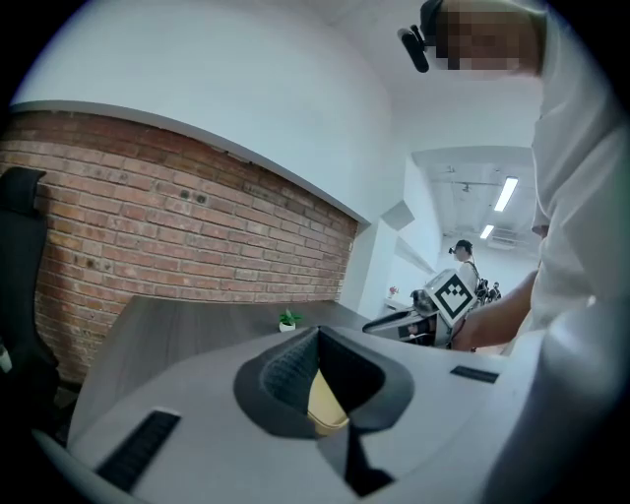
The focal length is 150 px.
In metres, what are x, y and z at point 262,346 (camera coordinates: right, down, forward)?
(-0.029, 0.051, 0.071)

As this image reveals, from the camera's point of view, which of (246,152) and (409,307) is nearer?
(409,307)

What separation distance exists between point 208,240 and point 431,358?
73.8 centimetres

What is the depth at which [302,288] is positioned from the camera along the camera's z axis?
94.7 centimetres

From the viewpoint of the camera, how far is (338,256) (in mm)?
1117

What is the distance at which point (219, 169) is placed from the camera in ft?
1.754

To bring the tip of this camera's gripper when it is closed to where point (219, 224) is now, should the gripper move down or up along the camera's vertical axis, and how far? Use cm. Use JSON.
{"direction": "up", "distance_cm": 18.1}

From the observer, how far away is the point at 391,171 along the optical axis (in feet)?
3.342

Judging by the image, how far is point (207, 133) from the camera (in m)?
0.382

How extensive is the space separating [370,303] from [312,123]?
1314 mm

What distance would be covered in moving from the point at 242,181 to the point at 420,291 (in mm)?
770

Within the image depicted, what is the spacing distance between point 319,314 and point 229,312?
1.574 feet

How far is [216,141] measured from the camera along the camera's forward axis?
1.418ft

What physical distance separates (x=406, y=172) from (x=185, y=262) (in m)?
1.470

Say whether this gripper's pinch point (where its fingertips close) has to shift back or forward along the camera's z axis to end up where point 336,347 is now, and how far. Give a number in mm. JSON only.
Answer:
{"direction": "back", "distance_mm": 27}

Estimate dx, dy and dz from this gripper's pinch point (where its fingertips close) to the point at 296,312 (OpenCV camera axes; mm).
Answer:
(-107, 268, 664)

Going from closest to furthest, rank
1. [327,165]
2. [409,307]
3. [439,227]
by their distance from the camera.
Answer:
[409,307] < [327,165] < [439,227]

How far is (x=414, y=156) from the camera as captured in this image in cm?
103.0

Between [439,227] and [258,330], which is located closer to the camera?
[258,330]

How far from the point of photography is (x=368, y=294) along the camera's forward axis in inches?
44.24

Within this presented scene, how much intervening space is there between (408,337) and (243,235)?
71.0 cm

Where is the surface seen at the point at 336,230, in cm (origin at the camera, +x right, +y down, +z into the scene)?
(15.3, -16.6, 106.0)

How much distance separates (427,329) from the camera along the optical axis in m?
0.189

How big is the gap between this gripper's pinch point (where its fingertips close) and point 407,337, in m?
0.187

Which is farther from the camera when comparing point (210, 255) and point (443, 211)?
point (443, 211)

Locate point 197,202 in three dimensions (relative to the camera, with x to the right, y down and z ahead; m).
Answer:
(-0.493, -0.216, 0.508)

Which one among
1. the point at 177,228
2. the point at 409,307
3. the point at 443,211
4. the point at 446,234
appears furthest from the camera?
the point at 446,234
